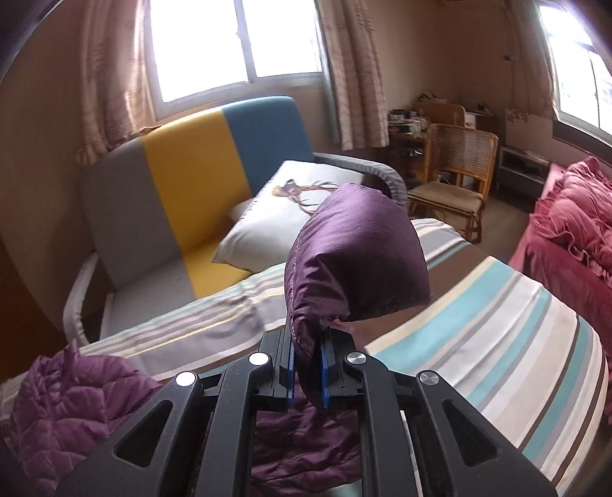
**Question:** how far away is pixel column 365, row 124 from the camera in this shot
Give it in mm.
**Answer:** 1241 mm

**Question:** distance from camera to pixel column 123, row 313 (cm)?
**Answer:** 62.7 cm

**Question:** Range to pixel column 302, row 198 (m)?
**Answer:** 0.677 m

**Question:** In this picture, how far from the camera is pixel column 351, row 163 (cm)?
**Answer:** 88.7 cm

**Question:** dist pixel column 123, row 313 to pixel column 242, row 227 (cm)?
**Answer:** 54.3 cm

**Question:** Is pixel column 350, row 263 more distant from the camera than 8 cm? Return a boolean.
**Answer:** true

